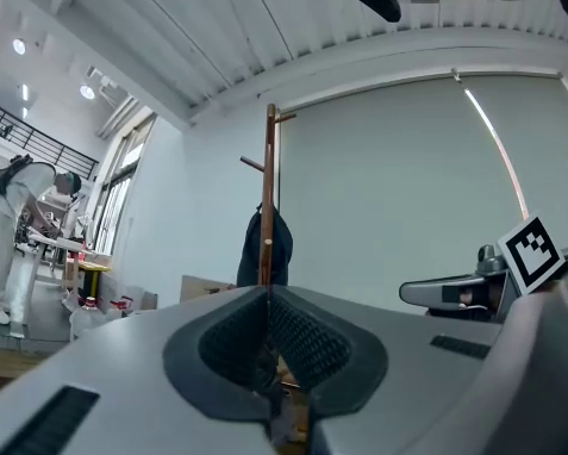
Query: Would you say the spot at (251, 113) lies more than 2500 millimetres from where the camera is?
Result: No.
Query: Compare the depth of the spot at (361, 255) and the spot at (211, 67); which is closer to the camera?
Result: The spot at (361, 255).
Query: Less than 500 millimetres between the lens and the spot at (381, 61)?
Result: No.
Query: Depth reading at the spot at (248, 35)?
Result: Approx. 1087 millimetres.
